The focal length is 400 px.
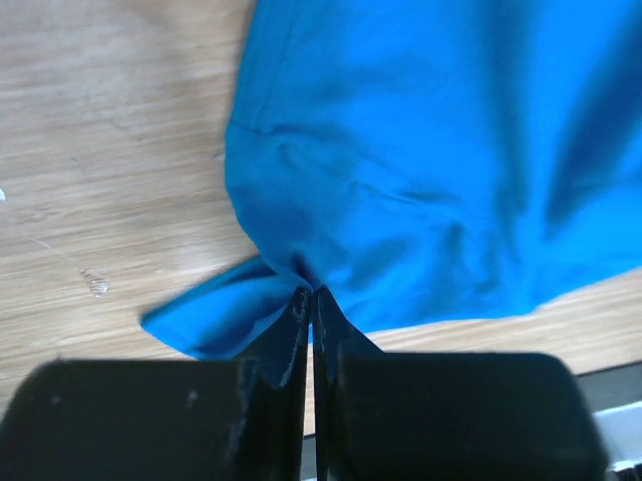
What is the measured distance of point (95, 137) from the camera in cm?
10.9

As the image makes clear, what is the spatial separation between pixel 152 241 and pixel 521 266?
149 mm

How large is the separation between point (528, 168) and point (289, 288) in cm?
10.0

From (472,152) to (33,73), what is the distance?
0.416 feet

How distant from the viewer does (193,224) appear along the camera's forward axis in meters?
0.138

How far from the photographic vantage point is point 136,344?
0.183m

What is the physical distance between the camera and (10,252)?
0.131 metres

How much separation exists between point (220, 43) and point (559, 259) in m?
0.159

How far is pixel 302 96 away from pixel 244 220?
0.048m

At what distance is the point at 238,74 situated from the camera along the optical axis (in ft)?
0.340

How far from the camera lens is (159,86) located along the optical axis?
4.02 inches

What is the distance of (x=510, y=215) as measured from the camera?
0.494 ft

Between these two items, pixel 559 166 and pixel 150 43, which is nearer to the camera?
pixel 150 43

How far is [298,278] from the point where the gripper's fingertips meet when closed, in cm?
1.0

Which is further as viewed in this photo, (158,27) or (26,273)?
(26,273)

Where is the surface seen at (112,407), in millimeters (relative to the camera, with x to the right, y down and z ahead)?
(-17, 13, 31)

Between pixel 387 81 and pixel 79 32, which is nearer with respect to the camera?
pixel 79 32

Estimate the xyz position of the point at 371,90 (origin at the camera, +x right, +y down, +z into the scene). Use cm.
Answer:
(1.4, -4.3, 11.2)

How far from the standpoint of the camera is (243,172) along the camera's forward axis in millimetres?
123

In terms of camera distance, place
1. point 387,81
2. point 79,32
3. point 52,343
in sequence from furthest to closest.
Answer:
point 52,343 → point 387,81 → point 79,32

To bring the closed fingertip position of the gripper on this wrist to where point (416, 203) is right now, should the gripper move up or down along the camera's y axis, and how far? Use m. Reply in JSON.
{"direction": "up", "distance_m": 0.032}

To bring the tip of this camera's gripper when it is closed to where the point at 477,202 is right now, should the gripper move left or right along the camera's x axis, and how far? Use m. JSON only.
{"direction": "right", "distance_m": 0.062}

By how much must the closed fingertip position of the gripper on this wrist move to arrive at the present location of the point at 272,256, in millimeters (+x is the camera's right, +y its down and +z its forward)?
(-15, -13, 0)

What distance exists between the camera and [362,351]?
8.4cm

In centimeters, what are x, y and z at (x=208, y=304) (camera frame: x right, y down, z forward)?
(-4.8, 2.6, 16.7)

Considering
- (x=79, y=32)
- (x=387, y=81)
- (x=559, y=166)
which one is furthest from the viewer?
(x=559, y=166)
